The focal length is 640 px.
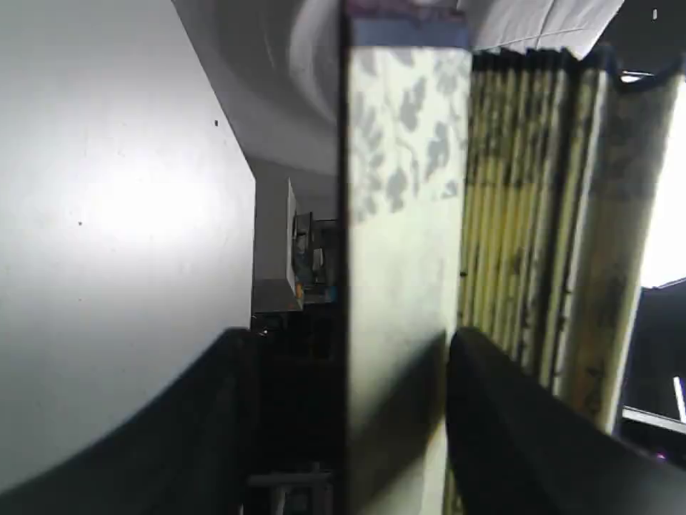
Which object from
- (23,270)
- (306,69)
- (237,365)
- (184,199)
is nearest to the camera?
(237,365)

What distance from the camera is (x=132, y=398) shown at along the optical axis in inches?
14.37

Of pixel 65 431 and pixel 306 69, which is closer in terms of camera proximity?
pixel 65 431

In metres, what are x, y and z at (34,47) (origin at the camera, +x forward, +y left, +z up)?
(0.259, 0.125, 0.085)

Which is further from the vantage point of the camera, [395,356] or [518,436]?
[395,356]

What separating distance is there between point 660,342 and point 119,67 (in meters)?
4.49

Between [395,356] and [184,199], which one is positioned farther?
[184,199]

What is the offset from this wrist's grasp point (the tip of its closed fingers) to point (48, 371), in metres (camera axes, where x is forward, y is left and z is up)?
(0.148, 0.124, -0.024)

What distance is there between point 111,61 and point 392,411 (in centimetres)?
29.0

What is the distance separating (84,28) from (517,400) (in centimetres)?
28.9

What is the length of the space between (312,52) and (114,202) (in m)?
1.54

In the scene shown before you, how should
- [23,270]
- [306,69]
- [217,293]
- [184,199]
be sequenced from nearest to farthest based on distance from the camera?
[23,270] → [184,199] → [217,293] → [306,69]

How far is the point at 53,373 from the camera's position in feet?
0.90

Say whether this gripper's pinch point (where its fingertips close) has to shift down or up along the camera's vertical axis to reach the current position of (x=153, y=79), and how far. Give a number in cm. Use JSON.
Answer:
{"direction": "up", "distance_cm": 13.3}

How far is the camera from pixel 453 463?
11.7 cm

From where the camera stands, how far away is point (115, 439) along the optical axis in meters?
0.08

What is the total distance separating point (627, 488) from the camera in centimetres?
6.7

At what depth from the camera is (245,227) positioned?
68.0cm

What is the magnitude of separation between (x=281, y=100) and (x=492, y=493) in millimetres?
1920

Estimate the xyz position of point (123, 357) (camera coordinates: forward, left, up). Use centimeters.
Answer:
(35.1, 11.8, -5.3)

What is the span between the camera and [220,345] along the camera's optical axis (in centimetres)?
11.0

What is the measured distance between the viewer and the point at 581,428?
0.08 metres

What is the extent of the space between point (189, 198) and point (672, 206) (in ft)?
8.54

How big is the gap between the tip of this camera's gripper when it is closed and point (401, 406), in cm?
1.5

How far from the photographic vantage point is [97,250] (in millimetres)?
317

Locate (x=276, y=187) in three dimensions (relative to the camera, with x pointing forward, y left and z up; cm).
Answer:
(234.6, 24.2, 25.8)

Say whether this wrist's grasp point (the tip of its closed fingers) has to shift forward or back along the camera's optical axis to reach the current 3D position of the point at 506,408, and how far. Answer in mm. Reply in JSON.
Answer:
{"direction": "back", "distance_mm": 35}
